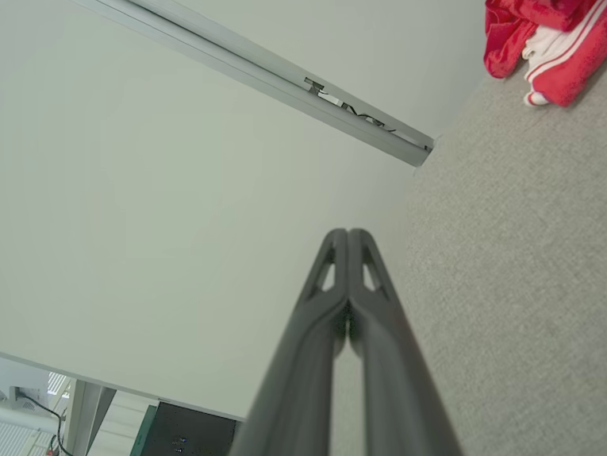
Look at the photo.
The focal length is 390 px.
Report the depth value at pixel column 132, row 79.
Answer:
around 26.8 inches
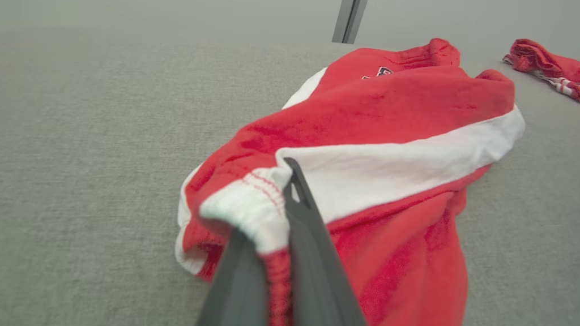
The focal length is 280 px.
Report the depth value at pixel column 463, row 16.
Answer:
around 27.9 inches
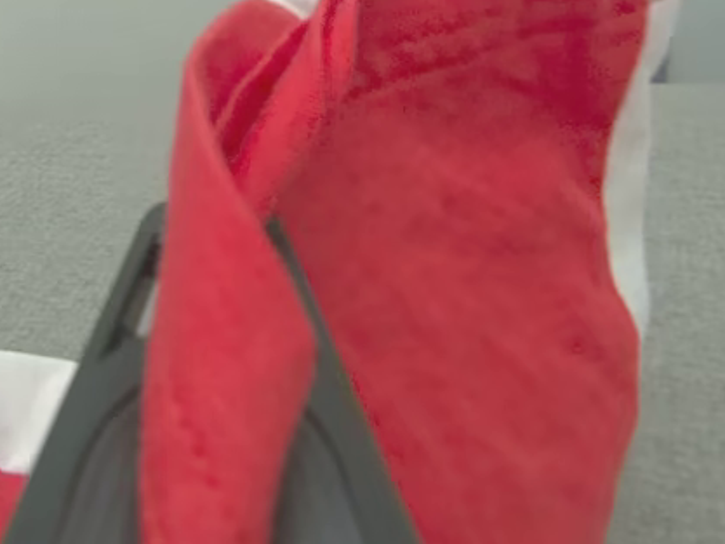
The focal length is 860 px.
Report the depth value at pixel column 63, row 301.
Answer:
around 11.3 inches
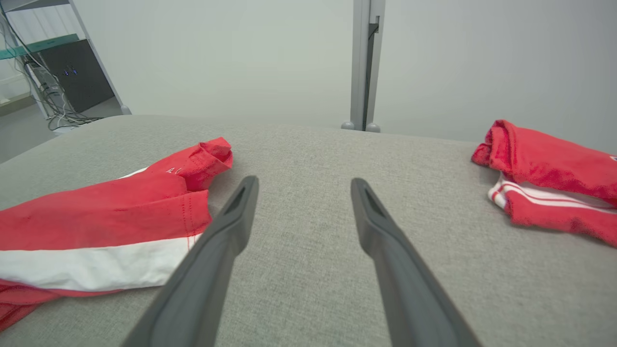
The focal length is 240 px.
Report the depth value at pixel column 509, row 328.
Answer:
around 5.6 inches
